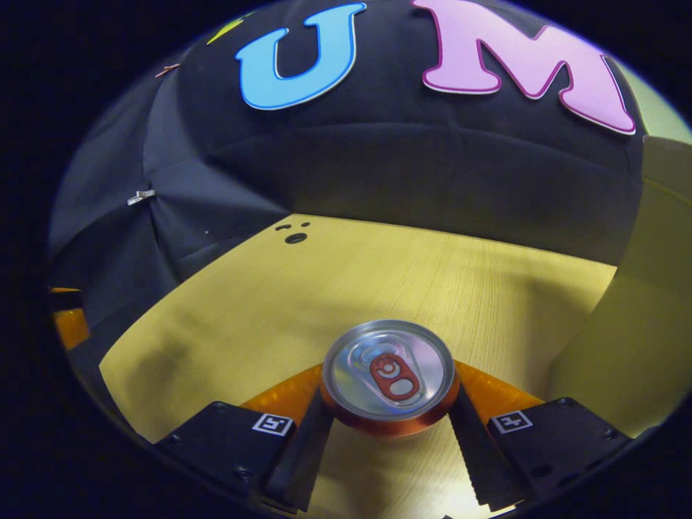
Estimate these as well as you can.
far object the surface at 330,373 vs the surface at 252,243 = surface at 252,243
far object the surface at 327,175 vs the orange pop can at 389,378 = surface at 327,175
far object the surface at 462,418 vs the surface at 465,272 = surface at 465,272
